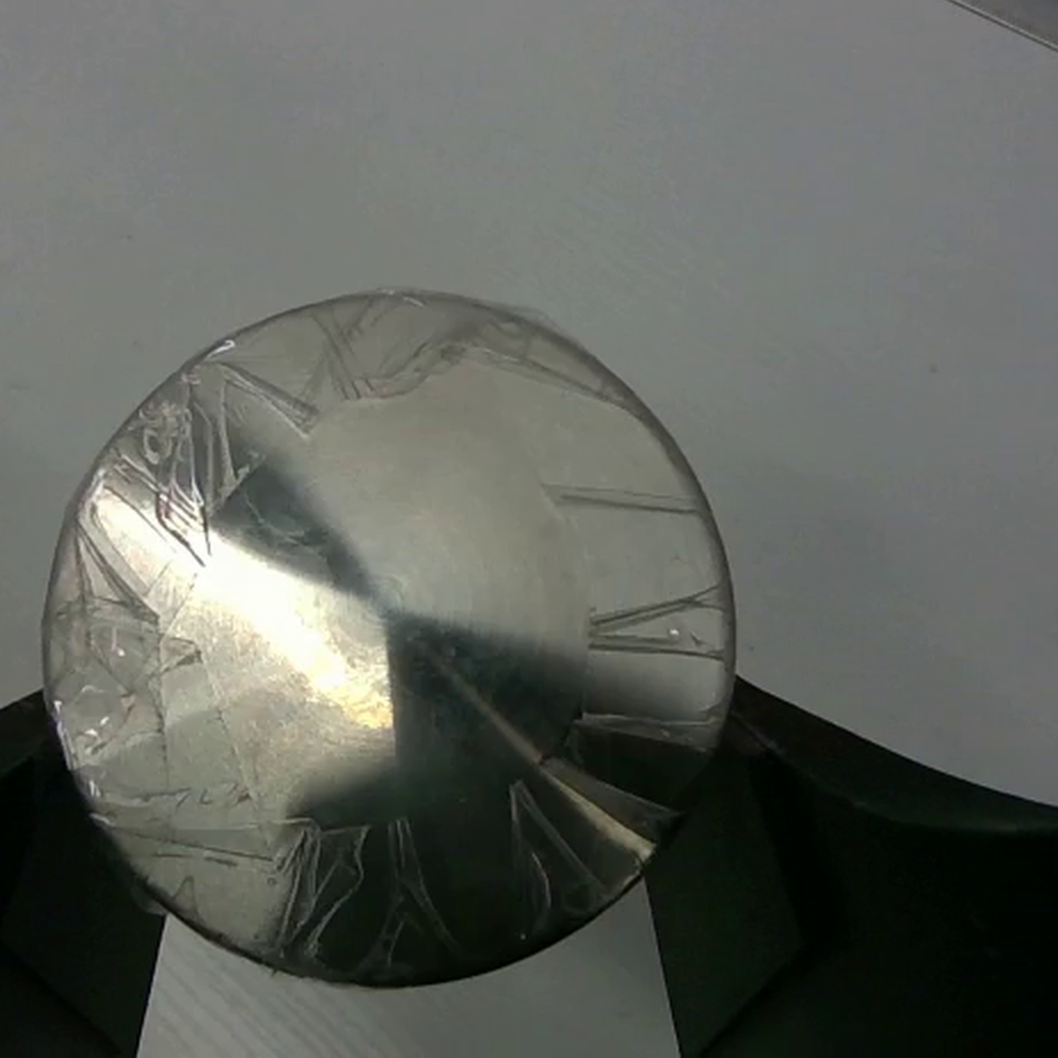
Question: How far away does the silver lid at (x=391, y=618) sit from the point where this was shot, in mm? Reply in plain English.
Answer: The distance between the lens and the silver lid at (x=391, y=618) is 87 millimetres.

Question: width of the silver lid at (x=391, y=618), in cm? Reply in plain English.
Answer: The width of the silver lid at (x=391, y=618) is 6.8 centimetres.

